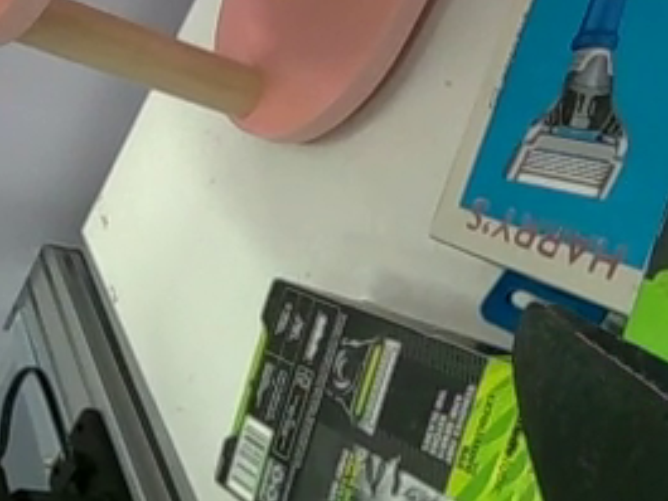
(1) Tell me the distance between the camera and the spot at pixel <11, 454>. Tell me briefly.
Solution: Maybe 30.7 inches.
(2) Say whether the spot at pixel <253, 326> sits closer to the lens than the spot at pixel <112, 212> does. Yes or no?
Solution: Yes
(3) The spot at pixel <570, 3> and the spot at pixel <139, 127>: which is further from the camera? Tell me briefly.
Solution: Looks like the spot at pixel <139, 127>.
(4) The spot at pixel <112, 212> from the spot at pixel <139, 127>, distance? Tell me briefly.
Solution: roughly 2.7 inches
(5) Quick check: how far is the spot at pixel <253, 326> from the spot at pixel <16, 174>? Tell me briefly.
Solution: About 12.3 inches.
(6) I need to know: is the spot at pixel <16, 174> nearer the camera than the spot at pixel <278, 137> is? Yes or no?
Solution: No
